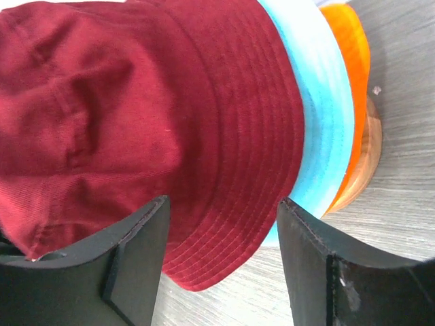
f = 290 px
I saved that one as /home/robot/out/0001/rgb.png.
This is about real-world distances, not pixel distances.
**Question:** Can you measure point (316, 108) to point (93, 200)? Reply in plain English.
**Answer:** Straight-line distance, point (316, 108) to point (93, 200): 14.6 cm.

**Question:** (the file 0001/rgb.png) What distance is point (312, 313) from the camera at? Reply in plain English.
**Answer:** Seen from the camera, point (312, 313) lies at a depth of 8.7 cm.

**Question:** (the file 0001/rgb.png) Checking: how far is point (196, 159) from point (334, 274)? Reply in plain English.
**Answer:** The 3D distance between point (196, 159) and point (334, 274) comes to 10.5 cm.

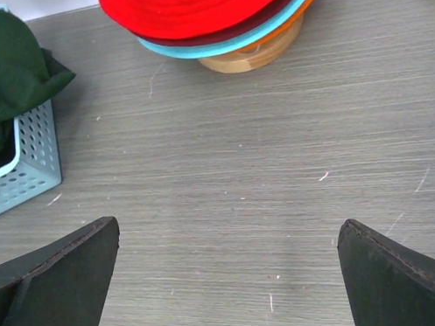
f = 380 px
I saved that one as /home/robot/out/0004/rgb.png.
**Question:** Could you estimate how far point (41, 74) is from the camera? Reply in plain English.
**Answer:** Looking through the camera, point (41, 74) is about 47.5 cm away.

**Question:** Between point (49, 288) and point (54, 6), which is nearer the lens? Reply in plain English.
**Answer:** Between point (54, 6) and point (49, 288), the one closer to the camera is point (49, 288).

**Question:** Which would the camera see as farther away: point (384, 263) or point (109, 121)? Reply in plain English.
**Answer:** Ranking point (384, 263) and point (109, 121) by depth, the farther comes out as point (109, 121).

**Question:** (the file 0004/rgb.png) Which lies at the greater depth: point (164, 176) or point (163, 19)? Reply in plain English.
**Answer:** Of point (164, 176) and point (163, 19), the one sitting further away is point (164, 176).

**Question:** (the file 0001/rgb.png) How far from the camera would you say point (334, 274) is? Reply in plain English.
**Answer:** Point (334, 274) sits 6.9 cm from the camera.

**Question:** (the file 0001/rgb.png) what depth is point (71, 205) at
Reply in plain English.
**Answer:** Seen from the camera, point (71, 205) lies at a depth of 15.1 cm.

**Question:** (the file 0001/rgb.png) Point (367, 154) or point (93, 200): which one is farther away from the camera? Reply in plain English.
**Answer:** When point (367, 154) and point (93, 200) are compared by camera distance, the farther is point (367, 154).

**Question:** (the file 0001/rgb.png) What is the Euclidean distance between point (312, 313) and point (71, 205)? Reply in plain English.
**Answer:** The distance from point (312, 313) to point (71, 205) is 12.4 cm.

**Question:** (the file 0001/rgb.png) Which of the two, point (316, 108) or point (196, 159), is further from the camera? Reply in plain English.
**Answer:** As for point (316, 108) and point (196, 159), the farther away is point (316, 108).

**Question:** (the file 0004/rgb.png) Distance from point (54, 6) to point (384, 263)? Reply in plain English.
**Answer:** The 3D distance between point (384, 263) and point (54, 6) comes to 70.9 cm.

